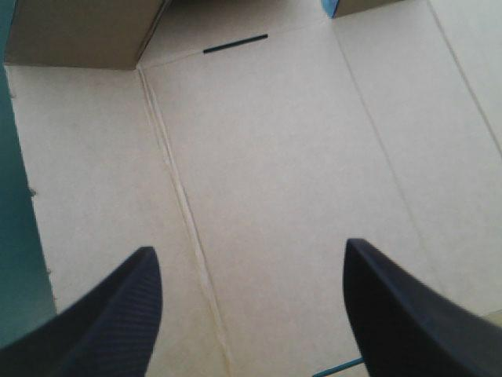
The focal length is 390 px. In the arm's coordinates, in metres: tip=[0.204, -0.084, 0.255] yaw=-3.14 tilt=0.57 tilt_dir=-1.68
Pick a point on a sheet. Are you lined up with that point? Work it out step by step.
Sheet: pixel (12, 236)
Spot straight below the gripper: (233, 257)
Offset right in the picture ~ -0.171 m
Offset up in the picture ~ 0.020 m
Picture right, in the arm's axes = (cos(yaw), sin(yaw)) = (cos(-3.14), sin(-3.14)) = (-1.000, -0.002)
Picture up, in the arm's axes = (-sin(yaw), cos(yaw)) = (0.002, -1.000)
Move = offset right * picture right + offset up * picture up = -0.171 * (-1.000, -0.002) + 0.020 * (0.002, -1.000) = (0.171, -0.020) m
New position = tip + move = (0.204, -0.084) + (0.171, -0.020) = (0.375, -0.104) m
Distance to move = sqrt(0.171**2 + (-0.020)**2) = 0.172 m
Lined up (within 0.02 m)? 0.172 >= 0.02, so no
